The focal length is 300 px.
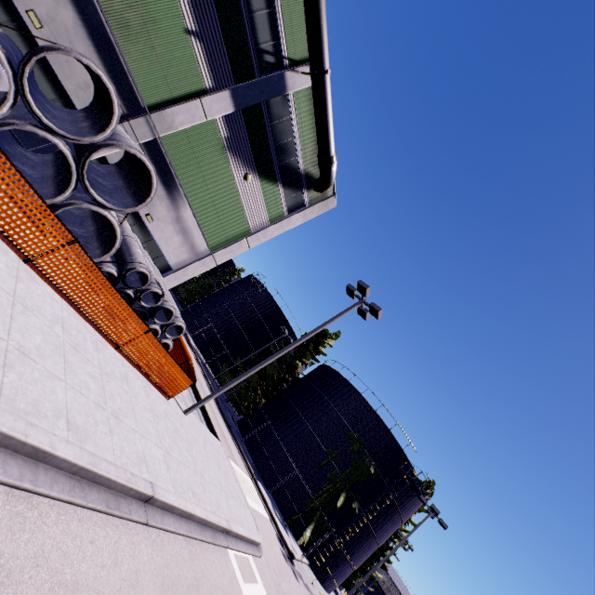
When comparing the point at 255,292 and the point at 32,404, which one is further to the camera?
the point at 255,292

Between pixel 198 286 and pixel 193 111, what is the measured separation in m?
39.0

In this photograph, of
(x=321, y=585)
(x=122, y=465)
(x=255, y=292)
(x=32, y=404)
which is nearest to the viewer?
(x=32, y=404)

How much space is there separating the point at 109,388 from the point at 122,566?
3569mm

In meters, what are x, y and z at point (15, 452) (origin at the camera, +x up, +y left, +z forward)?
(-2.00, 3.64, 3.84)

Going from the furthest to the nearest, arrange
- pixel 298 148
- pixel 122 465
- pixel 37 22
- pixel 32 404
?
pixel 298 148 → pixel 37 22 → pixel 122 465 → pixel 32 404

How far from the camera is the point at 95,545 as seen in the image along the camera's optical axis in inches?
172

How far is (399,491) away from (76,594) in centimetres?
3004

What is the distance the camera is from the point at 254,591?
9609 mm

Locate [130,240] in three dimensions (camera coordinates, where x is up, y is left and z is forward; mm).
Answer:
(2455, 7165, 12773)

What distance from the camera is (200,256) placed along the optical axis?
1898cm

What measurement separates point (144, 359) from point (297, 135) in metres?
15.3

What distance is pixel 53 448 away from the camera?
4.19 meters

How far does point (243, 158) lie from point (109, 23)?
24.4ft

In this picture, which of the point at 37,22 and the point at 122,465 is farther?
the point at 37,22

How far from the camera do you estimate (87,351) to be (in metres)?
6.99

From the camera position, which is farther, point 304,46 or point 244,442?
point 244,442

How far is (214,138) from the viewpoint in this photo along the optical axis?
15.7 m

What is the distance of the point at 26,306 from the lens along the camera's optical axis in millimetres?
5582

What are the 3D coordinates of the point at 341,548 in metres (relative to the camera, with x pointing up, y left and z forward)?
(-21.73, -3.82, 25.70)

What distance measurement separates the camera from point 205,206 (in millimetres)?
17422

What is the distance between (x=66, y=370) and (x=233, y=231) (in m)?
14.8

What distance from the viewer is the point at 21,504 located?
3.63 meters
